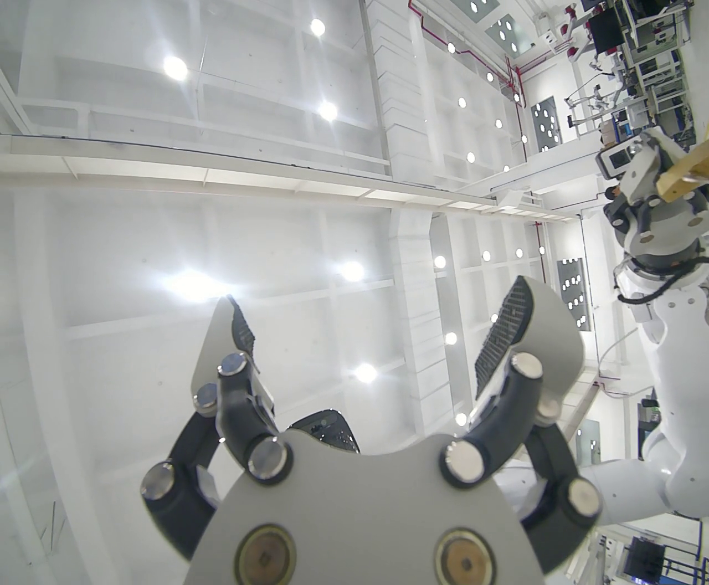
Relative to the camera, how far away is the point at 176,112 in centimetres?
363.4

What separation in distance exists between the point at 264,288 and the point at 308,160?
2341 mm

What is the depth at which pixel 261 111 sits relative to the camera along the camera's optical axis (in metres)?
4.267

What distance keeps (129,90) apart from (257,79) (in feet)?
6.183

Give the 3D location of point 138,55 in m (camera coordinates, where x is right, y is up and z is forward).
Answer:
(-3.033, 3.073, 3.399)

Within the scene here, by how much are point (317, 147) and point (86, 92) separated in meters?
3.246

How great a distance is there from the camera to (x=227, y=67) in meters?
4.026

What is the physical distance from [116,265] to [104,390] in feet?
5.097

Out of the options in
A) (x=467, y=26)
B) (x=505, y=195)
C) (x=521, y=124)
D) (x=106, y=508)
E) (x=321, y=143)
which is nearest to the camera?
(x=106, y=508)

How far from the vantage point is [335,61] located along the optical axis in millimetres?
5110

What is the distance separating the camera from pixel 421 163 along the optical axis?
5574mm

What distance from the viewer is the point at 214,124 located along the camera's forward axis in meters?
3.853

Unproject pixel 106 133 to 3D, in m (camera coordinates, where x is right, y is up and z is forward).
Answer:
(-3.204, 1.821, 3.177)

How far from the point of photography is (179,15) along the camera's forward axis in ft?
12.060

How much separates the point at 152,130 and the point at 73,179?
4.068ft

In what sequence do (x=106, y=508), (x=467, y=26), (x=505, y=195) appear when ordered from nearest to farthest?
1. (x=106, y=508)
2. (x=505, y=195)
3. (x=467, y=26)

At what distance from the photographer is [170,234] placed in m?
3.521

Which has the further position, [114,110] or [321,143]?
[321,143]

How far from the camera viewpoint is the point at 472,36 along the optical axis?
7284 mm

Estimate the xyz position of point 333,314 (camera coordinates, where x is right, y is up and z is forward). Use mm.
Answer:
(-344, -677, 4567)

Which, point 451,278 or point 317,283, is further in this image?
point 451,278

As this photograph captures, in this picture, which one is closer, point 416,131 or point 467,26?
point 416,131

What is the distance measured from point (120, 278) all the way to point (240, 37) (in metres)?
4.216
